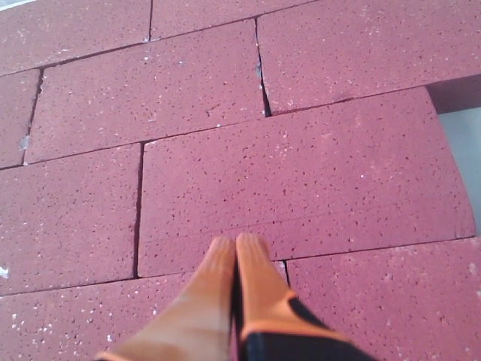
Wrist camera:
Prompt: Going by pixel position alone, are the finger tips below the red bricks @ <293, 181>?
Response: yes

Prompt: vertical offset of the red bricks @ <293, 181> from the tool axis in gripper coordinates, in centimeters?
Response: down 4.1

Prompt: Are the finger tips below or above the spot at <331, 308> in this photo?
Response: above

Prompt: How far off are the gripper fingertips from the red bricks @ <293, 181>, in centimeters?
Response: 17.2

